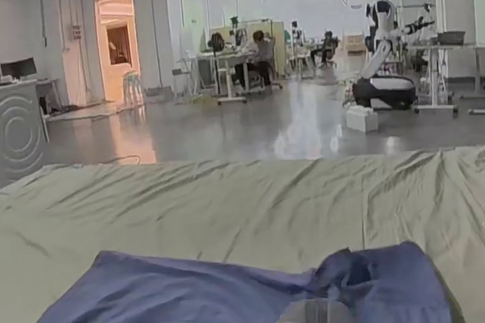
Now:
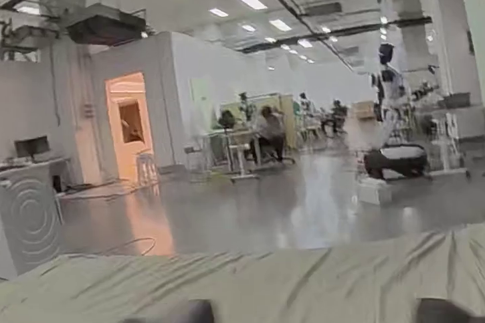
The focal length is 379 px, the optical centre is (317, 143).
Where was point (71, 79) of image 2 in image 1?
[59, 1]
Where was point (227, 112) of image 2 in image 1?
[217, 34]
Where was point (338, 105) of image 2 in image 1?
[329, 36]
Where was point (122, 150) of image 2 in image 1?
[109, 71]
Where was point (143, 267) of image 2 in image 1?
[129, 173]
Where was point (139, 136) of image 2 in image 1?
[126, 58]
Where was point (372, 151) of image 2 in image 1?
[361, 80]
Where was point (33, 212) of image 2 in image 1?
[19, 129]
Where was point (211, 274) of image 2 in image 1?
[197, 179]
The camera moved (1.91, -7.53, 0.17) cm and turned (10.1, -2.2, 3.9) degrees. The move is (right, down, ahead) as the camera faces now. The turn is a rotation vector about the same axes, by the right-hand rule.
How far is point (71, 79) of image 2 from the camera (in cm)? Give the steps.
Same point in image 1: (59, 1)
Lens distortion: too large to triangulate
Estimated depth: about 716.3 cm
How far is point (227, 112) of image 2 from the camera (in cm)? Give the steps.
Same point in image 1: (217, 34)
Lens distortion: too large to triangulate
Estimated depth: about 695.8 cm
